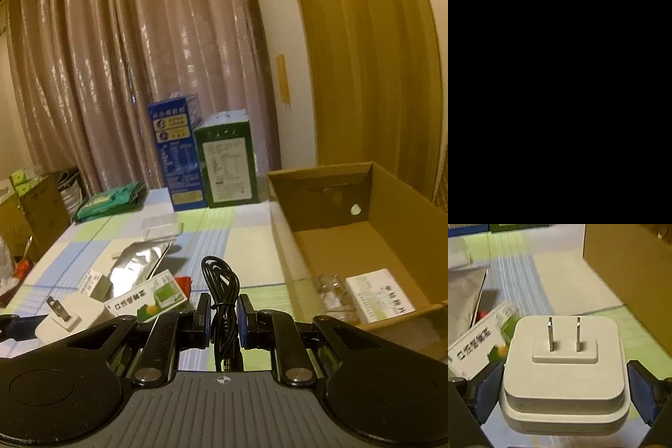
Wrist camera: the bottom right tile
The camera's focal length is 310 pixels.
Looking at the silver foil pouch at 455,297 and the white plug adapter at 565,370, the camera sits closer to the white plug adapter.
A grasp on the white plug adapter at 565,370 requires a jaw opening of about 5.5 cm.
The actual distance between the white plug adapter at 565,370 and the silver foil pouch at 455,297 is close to 26.4 cm.
